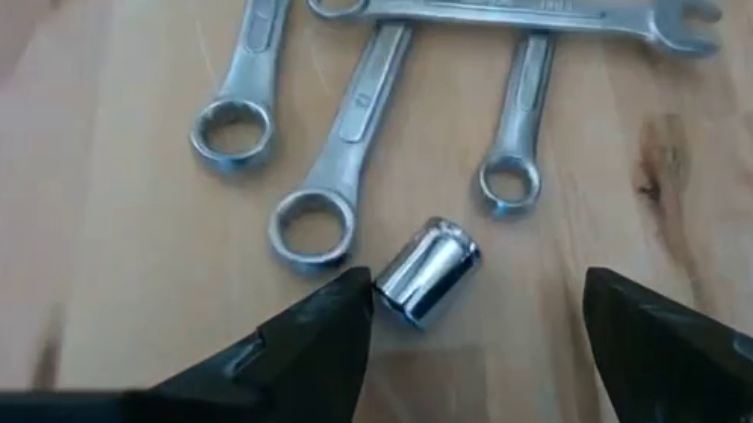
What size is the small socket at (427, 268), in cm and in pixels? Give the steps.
Real span ≈ 2.2 cm
Opposite edges: (392, 309), (462, 230)
Span in pixels = √((462 - 392)² + (309 - 230)²) = 106 px
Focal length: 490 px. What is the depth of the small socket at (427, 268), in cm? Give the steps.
Distance = focal length × real span / span in pixels = 490 × 2.2 / 106 = 10.2 cm
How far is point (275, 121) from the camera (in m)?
0.118
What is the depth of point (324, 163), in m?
0.114
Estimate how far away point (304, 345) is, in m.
0.069
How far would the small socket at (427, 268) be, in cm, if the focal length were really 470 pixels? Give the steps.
Distance = focal length × real span / span in pixels = 470 × 2.2 / 106 = 9.8 cm
